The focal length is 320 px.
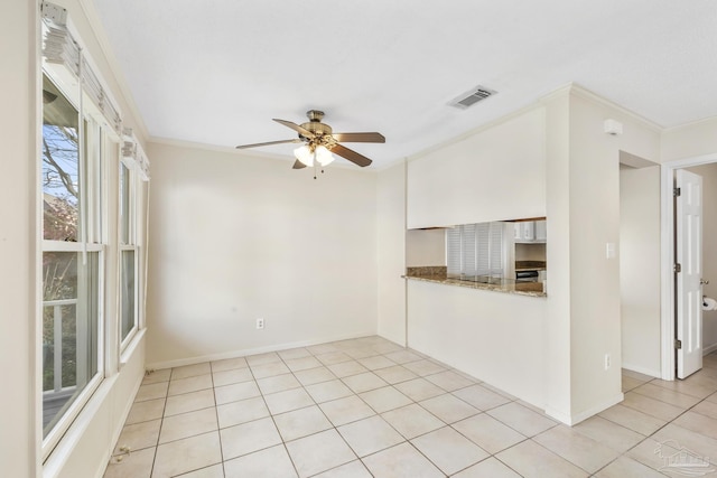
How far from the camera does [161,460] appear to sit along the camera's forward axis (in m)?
1.97

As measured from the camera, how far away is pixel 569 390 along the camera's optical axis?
229 centimetres

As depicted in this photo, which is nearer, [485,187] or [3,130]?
[3,130]

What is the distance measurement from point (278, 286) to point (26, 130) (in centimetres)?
310

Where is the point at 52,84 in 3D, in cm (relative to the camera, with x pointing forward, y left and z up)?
(139, 133, 67)

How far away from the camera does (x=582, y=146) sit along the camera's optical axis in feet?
7.79

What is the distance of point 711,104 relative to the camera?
2482 millimetres

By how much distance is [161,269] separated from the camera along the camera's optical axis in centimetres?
340

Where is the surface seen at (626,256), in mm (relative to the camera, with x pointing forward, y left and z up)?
(3314, -2772, -185)

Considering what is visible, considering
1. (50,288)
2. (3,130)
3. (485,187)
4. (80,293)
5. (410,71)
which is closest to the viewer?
(3,130)

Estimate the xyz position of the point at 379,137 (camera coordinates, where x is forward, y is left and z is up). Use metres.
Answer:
(2.35, -0.15, 0.75)

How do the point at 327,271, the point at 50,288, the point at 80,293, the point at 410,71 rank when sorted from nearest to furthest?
1. the point at 50,288
2. the point at 80,293
3. the point at 410,71
4. the point at 327,271

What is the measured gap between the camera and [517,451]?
203cm

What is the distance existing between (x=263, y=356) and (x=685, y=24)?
430 centimetres

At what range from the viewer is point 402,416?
2.45 metres

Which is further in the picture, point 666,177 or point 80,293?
point 666,177

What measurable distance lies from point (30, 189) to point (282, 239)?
297cm

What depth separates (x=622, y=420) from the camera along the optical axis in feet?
7.75

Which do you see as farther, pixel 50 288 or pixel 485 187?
pixel 485 187

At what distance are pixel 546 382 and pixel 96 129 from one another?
3.51 m

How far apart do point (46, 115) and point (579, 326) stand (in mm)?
3293

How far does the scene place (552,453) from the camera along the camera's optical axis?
2.00m

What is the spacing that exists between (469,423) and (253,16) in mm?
2900
